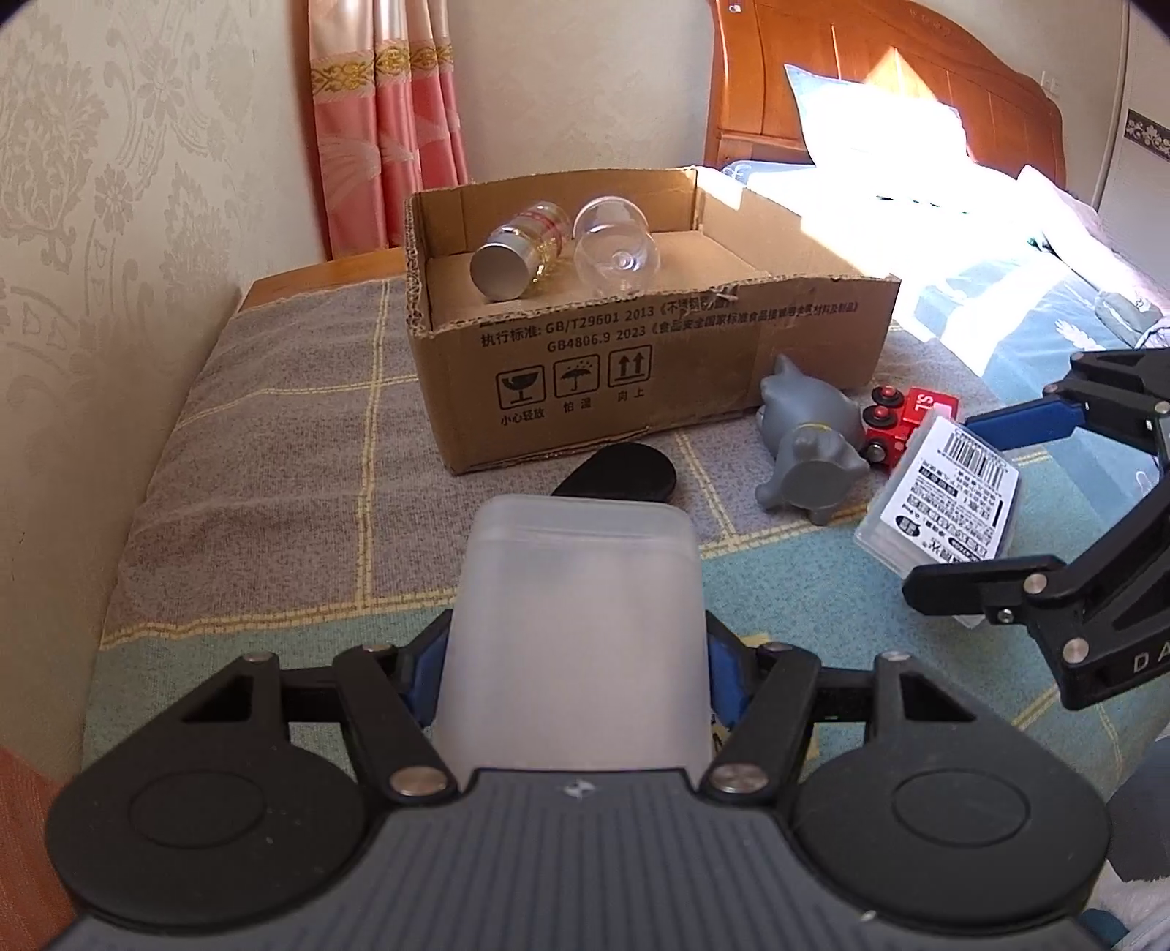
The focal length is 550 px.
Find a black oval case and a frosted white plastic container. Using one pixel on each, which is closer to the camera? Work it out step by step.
Black oval case: at (622, 472), depth ≈ 23.7 cm
Frosted white plastic container: at (577, 622), depth ≈ 11.5 cm
Compare the depths: 11.5 < 23.7
Closer to the camera: frosted white plastic container
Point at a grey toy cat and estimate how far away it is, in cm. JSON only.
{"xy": [804, 446], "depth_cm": 20.8}
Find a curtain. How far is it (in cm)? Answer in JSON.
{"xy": [381, 123], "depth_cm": 67.2}
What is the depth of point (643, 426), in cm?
26.3
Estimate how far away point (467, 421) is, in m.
0.229
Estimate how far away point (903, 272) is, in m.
0.740
